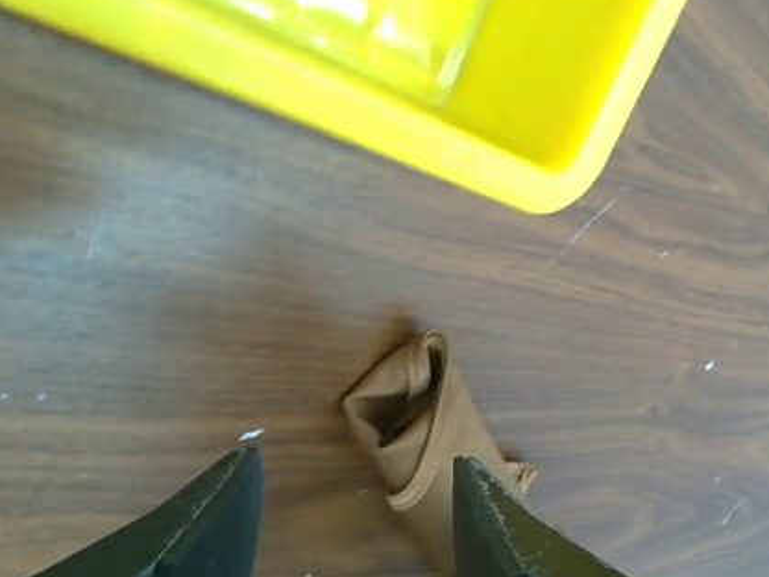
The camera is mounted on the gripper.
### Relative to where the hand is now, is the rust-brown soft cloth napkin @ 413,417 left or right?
Right.

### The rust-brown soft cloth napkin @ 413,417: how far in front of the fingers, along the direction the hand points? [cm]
8.6 centimetres.

